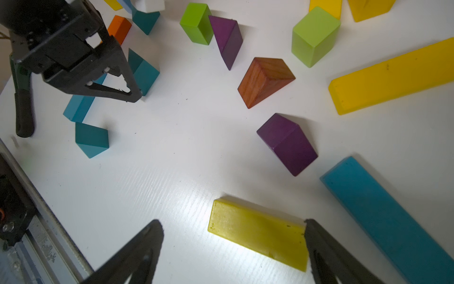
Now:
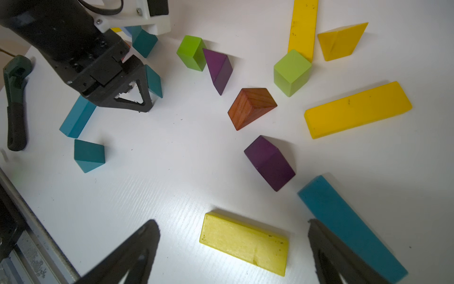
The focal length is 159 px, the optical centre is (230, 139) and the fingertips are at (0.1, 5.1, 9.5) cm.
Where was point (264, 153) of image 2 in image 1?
[281, 133]
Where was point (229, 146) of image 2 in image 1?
[239, 127]
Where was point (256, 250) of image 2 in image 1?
[271, 241]
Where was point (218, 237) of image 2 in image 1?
[228, 227]
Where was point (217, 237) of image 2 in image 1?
[227, 225]
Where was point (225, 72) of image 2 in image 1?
[234, 41]
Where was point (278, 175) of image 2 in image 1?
[297, 157]
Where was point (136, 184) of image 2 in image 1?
[140, 170]
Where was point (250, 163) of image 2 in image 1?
[265, 145]
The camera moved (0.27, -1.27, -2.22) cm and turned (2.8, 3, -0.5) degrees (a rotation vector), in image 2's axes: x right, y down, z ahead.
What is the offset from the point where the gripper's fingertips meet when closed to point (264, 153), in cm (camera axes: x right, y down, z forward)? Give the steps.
Same point in image 1: (281, 133)
Lens distortion: small, but non-square pixels can throw off triangulation
Estimated depth ≈ 16.7 cm
Right of the camera = (x - centre x) × depth / focal length = (264 - 230) × 16.7 / 159 = 3.6 cm
Down from the camera = (y - centre y) × depth / focal length = (153 - 139) × 16.7 / 159 = 1.5 cm
From the fingertips = (right, down, depth) - fingertips = (3.6, 1.5, 16.7) - (0.1, 5.1, 9.5) = (3.5, -3.6, 7.2) cm
Would closing now pinch that exact spot? no
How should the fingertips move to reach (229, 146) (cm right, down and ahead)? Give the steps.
Same point in image 1: (239, 127)
Lens distortion: small, but non-square pixels can throw off triangulation
Estimated depth ≈ 20.4 cm
Right of the camera = (x - centre x) × depth / focal length = (229 - 230) × 20.4 / 159 = -0.1 cm
Down from the camera = (y - centre y) × depth / focal length = (146 - 139) × 20.4 / 159 = 0.9 cm
From the fingertips = (right, down, depth) - fingertips = (-0.1, 0.9, 20.4) - (0.1, 5.1, 9.5) = (-0.2, -4.2, 10.9) cm
Would closing now pinch that exact spot? no
